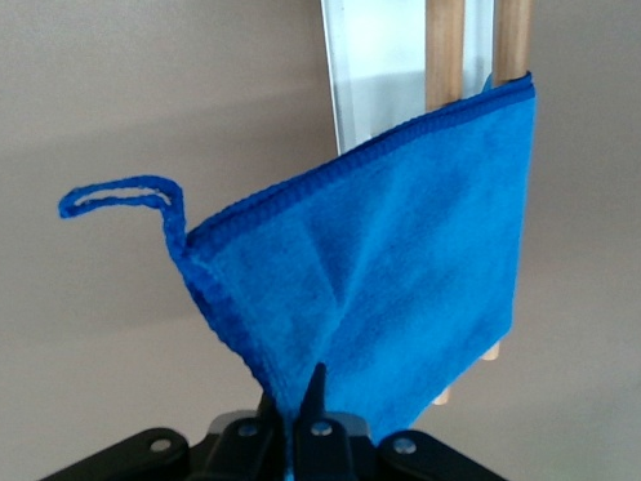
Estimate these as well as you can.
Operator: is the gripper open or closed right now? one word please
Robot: closed
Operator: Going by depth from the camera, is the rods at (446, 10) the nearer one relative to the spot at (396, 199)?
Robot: no
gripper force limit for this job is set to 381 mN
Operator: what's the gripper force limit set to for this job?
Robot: the gripper force limit is set to 381 mN.
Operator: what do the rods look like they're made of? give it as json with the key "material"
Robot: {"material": "wood"}
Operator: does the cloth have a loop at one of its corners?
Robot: yes, it has one
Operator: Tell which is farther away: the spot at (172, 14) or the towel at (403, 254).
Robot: spot at (172, 14)
